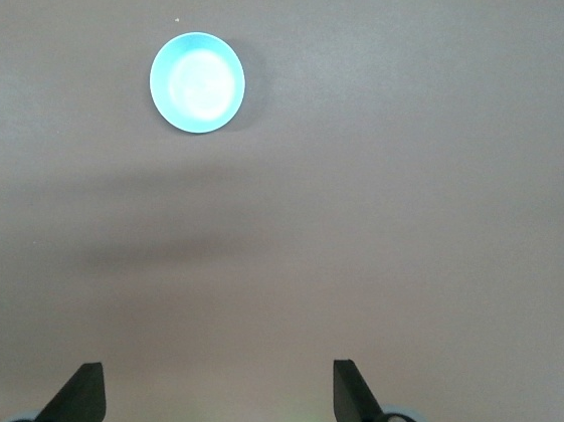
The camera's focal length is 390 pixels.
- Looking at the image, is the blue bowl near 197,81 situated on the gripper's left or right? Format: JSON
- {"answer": "left"}
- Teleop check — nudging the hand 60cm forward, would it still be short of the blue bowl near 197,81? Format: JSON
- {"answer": false}
